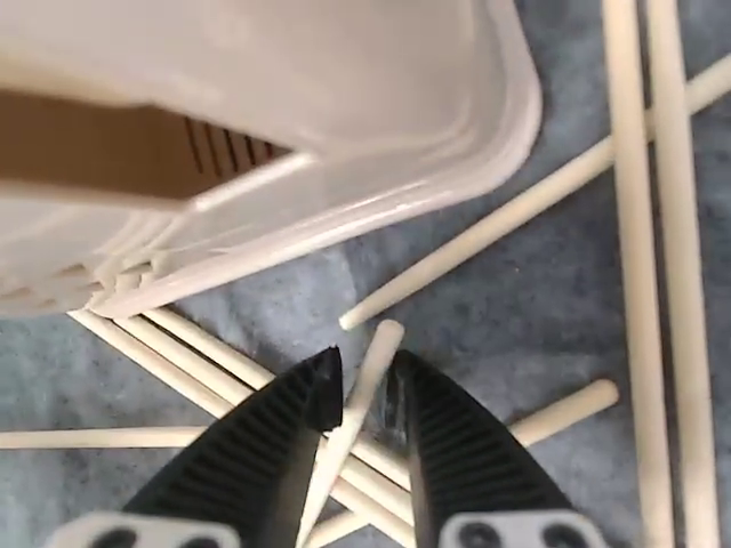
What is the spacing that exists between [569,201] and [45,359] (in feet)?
0.598

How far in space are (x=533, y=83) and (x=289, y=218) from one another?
0.210 ft

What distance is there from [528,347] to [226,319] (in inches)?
3.32

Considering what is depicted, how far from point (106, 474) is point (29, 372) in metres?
0.049

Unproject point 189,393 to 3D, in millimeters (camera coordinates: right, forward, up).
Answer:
(-54, 150, -34)

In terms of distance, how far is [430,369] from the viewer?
4.73 inches

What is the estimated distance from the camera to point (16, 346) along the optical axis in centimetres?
19.1

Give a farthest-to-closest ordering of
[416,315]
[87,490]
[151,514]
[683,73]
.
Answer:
1. [87,490]
2. [416,315]
3. [683,73]
4. [151,514]

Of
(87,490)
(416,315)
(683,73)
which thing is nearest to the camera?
(683,73)

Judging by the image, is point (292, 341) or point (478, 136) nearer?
point (478, 136)

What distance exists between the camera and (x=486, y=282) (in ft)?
0.394

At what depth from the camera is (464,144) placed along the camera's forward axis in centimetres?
11.2

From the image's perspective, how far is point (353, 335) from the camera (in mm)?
134

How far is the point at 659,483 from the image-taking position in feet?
0.343

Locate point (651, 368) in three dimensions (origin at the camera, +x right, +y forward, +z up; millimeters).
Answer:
(54, 102, -18)

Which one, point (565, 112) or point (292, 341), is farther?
point (292, 341)

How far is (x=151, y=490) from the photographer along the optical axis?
8.1 centimetres

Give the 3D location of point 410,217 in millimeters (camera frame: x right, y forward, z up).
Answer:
(8, 125, 14)

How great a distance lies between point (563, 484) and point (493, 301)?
0.146ft

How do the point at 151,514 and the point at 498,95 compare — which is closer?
the point at 151,514

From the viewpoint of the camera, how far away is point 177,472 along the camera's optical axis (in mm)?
85

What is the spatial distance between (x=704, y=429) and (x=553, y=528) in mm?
46

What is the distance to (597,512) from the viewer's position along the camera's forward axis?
0.379 ft
